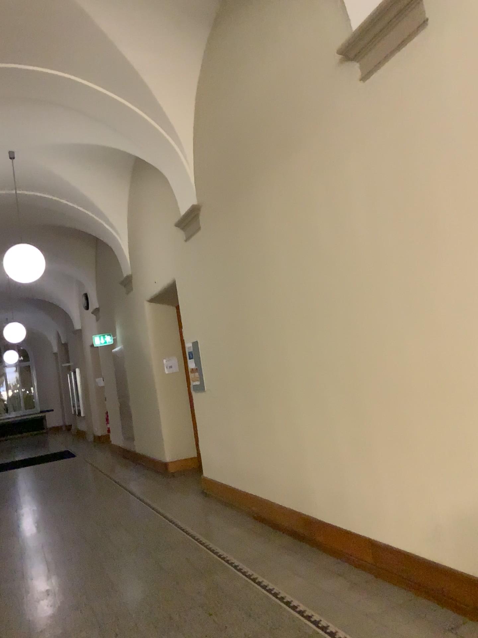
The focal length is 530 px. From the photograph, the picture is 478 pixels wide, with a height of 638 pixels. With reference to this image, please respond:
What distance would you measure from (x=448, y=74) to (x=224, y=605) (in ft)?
10.7

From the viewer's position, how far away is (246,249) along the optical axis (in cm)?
474

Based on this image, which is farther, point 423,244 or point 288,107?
point 288,107

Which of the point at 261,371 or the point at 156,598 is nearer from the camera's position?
the point at 156,598

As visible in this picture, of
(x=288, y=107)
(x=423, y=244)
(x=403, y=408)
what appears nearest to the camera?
(x=423, y=244)

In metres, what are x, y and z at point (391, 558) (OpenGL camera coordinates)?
(0.95, -1.52, -3.27)

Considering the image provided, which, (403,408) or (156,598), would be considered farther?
(156,598)

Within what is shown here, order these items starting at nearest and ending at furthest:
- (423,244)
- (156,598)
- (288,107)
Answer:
1. (423,244)
2. (156,598)
3. (288,107)

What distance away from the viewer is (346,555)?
369 cm

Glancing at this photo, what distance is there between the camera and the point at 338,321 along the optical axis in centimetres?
359

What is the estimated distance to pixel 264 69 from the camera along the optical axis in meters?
4.20

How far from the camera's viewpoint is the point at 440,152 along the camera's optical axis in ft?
8.66

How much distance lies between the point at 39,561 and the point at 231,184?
375 cm

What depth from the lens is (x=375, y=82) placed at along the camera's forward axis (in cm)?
304

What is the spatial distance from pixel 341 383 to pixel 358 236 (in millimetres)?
1021

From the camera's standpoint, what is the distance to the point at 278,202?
416 cm

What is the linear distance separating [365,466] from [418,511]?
49 centimetres

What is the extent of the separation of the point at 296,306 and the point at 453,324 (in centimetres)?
153

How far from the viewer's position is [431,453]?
2924 mm

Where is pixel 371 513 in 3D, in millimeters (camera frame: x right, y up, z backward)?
(873, -1319, -3467)

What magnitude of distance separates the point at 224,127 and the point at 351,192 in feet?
6.77

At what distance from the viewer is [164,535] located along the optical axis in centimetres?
483

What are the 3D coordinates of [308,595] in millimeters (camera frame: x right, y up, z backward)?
(437, -1747, -3260)
